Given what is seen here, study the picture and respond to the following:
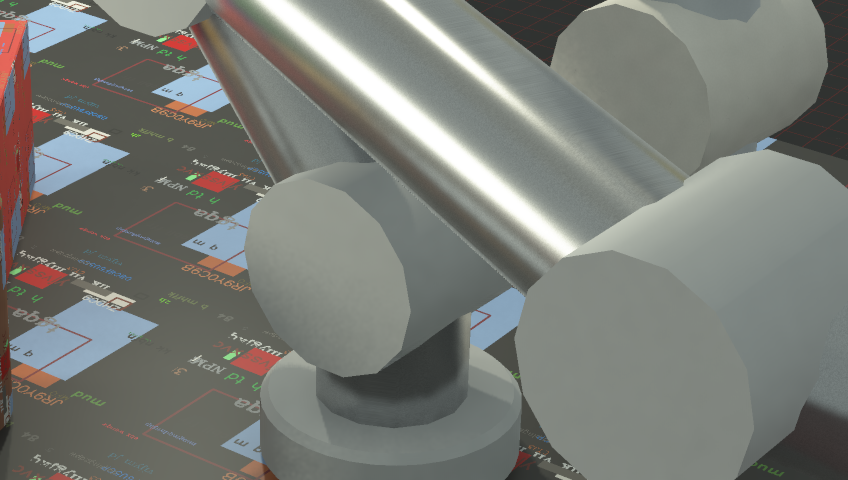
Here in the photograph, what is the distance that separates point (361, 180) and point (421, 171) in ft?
0.45

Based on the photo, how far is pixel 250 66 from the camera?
3.581ft

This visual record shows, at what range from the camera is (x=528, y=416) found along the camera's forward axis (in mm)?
1208

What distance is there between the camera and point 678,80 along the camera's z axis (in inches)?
43.91

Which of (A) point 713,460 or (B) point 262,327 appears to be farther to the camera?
(B) point 262,327

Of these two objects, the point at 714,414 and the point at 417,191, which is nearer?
the point at 714,414

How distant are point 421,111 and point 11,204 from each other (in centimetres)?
45.3

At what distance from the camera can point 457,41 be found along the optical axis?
94.7 cm

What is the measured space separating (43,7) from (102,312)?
1.438ft

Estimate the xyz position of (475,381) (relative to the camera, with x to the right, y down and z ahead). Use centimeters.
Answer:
(2.5, 6.9, 116.9)

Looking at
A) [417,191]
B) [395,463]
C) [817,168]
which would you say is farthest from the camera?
[395,463]

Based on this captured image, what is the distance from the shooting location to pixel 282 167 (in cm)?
110.2

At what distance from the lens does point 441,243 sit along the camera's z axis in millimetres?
1075

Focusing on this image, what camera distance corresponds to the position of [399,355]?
3.570 ft

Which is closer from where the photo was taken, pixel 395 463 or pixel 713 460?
pixel 713 460

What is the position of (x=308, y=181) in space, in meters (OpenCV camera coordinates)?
(-0.051, -0.026, 1.071)

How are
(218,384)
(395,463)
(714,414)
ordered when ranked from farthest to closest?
(218,384)
(395,463)
(714,414)

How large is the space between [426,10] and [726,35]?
21.2 centimetres

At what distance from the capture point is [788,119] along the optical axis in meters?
1.19

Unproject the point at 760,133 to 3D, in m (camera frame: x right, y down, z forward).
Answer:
(0.162, -0.051, 1.163)

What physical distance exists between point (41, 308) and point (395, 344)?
0.29 m

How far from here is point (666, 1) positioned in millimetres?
1127

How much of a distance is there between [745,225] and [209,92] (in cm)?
76.9
